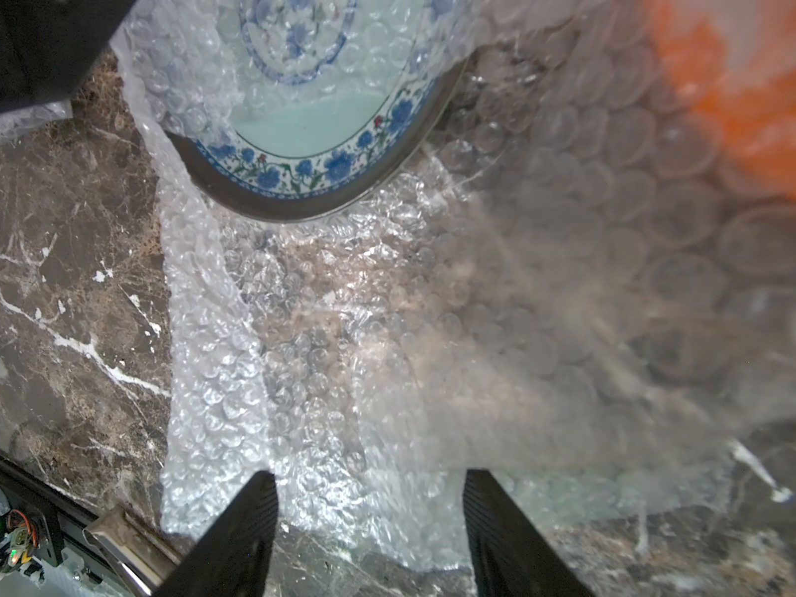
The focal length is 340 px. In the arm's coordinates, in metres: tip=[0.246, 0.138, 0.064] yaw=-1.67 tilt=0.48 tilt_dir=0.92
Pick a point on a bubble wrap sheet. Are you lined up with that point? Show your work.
Bubble wrap sheet: at (571, 303)
Where the gripper would land: (423, 393)
Offset right in the picture ≈ 0.051 m
Offset up in the picture ≈ 0.042 m
Picture right, in the arm's axes = (cos(yaw), sin(yaw)) = (cos(-1.67), sin(-1.67)) = (-0.099, -0.995)
Picture up, in the arm's axes = (-sin(yaw), cos(yaw)) = (0.995, -0.099)
Move = offset right × picture right + offset up × picture up = 0.051 × (-0.099, -0.995) + 0.042 × (0.995, -0.099) = (0.037, -0.055) m
Target = tip + move = (0.246, 0.138) + (0.037, -0.055) = (0.283, 0.083) m
Distance to move = √(0.037² + (-0.055)²) = 0.066 m
Lined up (within 0.02 m)? 0.066 ≥ 0.02, so no
